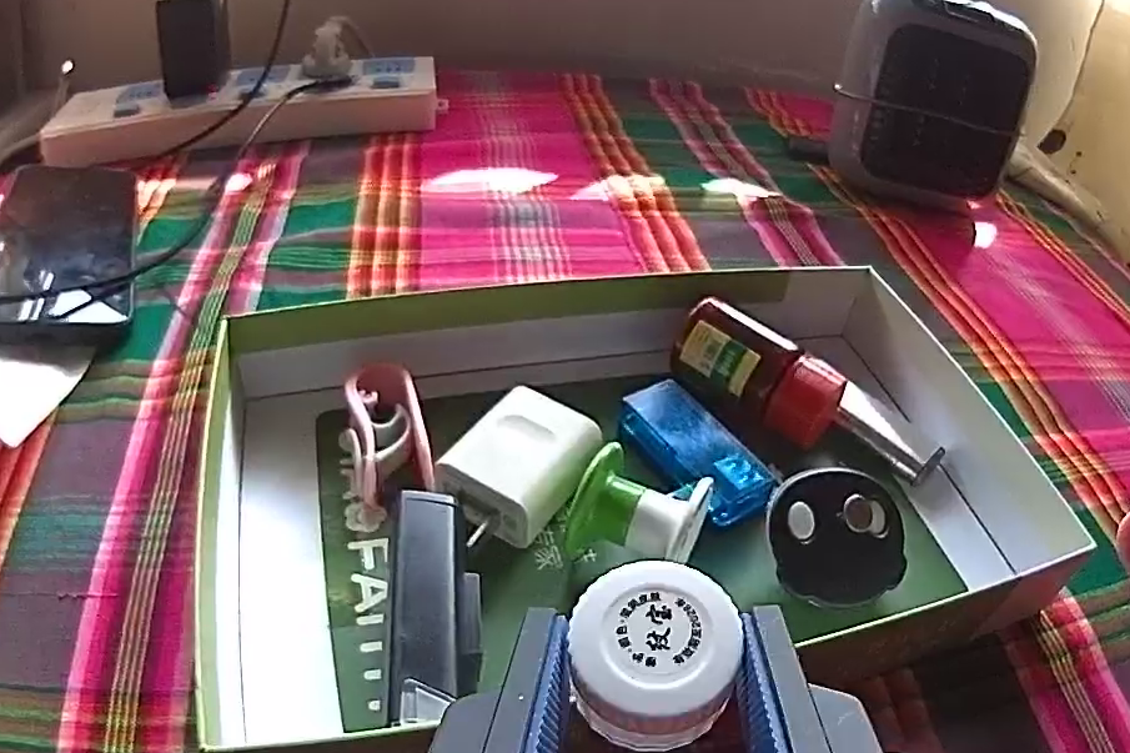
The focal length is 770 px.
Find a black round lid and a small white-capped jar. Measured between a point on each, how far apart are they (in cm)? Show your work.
Black round lid: at (837, 538), depth ≈ 21.5 cm
Small white-capped jar: at (656, 626), depth ≈ 11.5 cm
Offset across the image ≈ 5.3 cm
Depth offset = 21.5 - 11.5 = 10.0 cm
Straight-line distance = √(offset across the image² + depth offset²) = √(5.3² + 10.0²) = 11.3 cm
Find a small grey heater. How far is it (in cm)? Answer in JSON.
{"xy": [930, 89], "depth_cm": 39.1}
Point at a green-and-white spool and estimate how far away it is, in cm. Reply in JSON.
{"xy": [637, 513], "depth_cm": 19.9}
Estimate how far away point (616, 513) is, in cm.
20.0
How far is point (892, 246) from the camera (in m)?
0.40
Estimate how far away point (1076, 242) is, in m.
0.47
